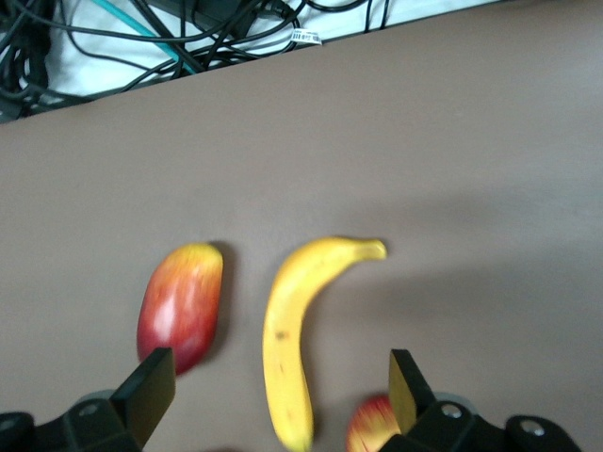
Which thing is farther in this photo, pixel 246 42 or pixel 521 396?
pixel 246 42

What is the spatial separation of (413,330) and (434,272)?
0.053 m

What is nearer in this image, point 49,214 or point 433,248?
point 433,248

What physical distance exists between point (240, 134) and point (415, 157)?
0.532 feet

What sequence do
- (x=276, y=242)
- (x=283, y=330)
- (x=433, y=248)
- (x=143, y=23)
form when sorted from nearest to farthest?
(x=283, y=330)
(x=433, y=248)
(x=276, y=242)
(x=143, y=23)

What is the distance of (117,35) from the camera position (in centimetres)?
35.3

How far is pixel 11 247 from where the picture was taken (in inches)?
14.76

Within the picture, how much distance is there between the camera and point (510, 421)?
0.326ft

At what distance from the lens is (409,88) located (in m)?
0.323

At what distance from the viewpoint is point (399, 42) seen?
1.068 feet

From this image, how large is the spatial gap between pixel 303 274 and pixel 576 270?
0.224 metres

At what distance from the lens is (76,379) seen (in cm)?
36.0

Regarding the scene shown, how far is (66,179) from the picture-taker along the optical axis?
0.369m

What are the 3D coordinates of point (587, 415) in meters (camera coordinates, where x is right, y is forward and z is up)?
(0.229, 0.294, -0.150)

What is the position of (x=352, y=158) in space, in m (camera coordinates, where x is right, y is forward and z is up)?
(0.043, 0.328, 0.064)

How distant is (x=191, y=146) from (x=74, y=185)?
130mm

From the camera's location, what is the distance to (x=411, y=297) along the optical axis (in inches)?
12.47

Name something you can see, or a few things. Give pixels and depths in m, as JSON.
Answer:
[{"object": "apple", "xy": [369, 425], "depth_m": 0.274}, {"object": "banana", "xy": [287, 339], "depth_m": 0.293}]
